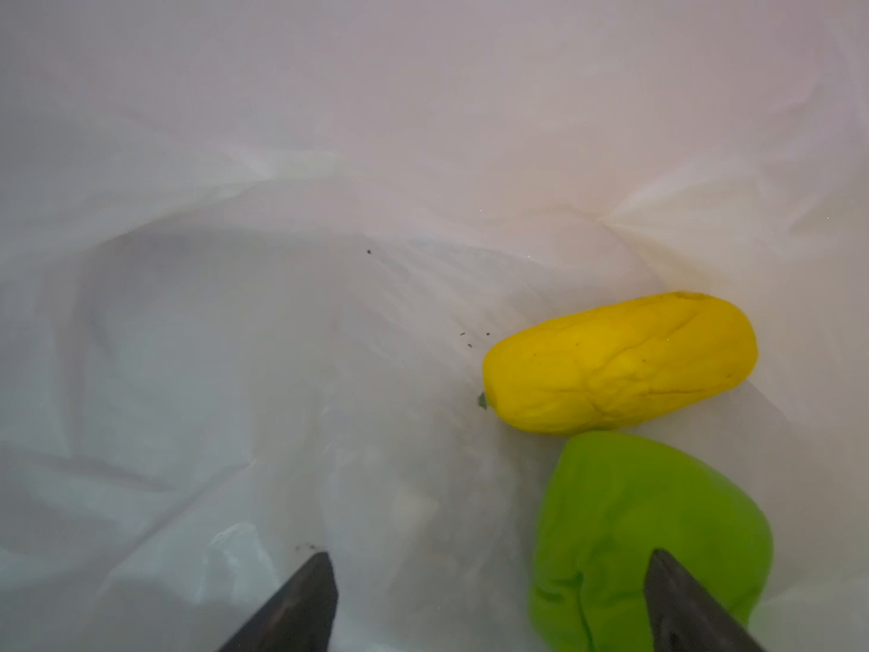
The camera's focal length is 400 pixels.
The off-center distance of the yellow fruit @ x=620, y=362 from the gripper centerline is 54 mm to the right.
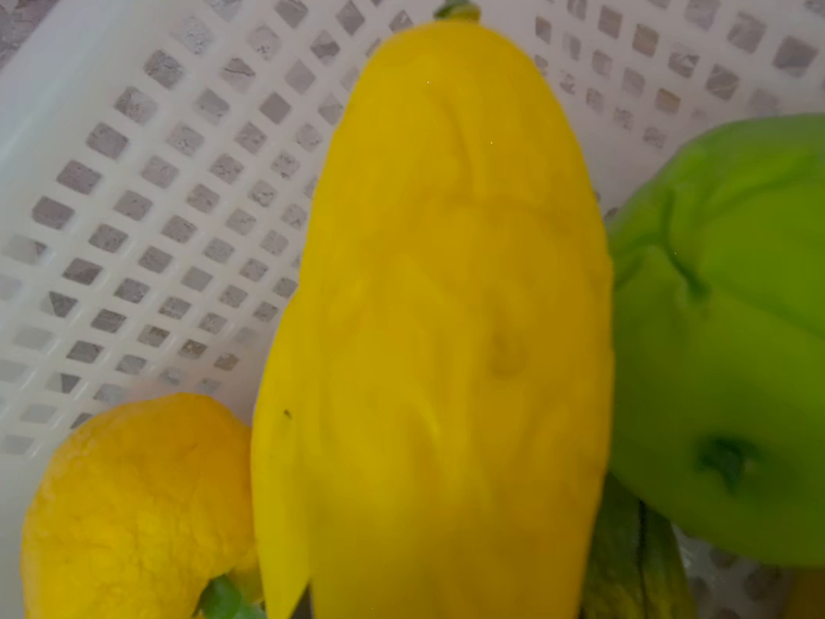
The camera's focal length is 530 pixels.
The off-center distance of the rigid white perforated plastic basket @ x=168, y=193 from the gripper centerline is 69 mm to the left.
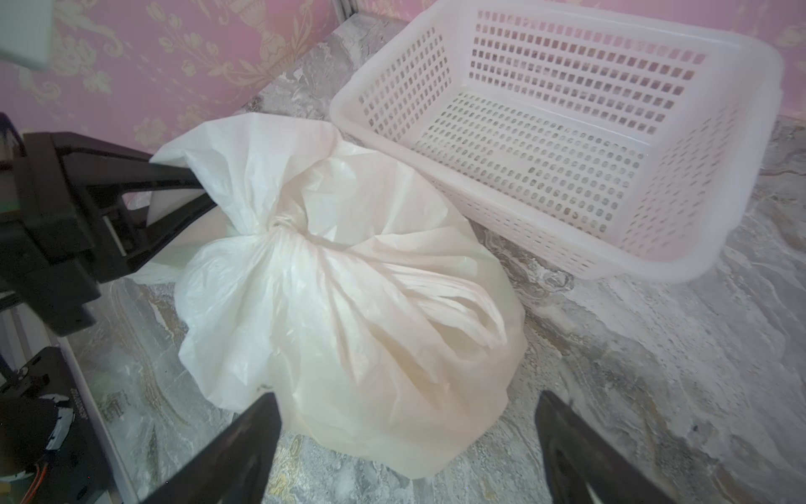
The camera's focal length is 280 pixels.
The off-center distance of the plastic bag @ x=349, y=326 from the gripper centerline is 30 mm to the left.
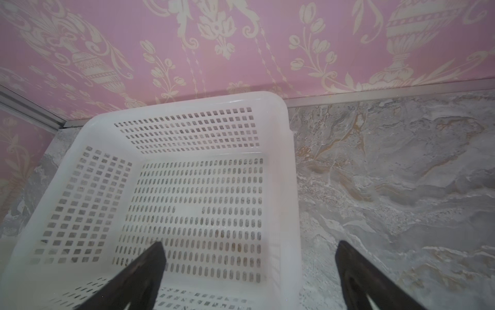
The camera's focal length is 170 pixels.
The off-center distance of the white perforated basket @ x=187, y=103 from the gripper centerline is 89 mm to the left.
